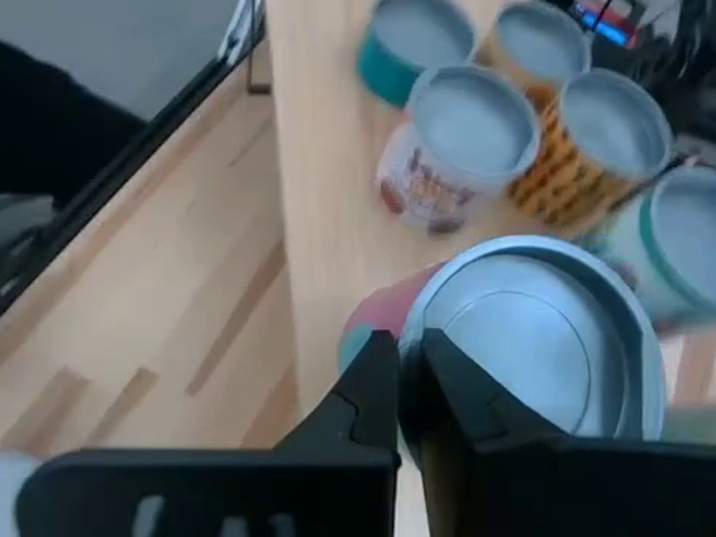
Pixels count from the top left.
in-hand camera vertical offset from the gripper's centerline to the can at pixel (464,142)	1.3 in up.
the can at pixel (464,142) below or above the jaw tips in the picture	Above.
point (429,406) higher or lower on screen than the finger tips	Lower.
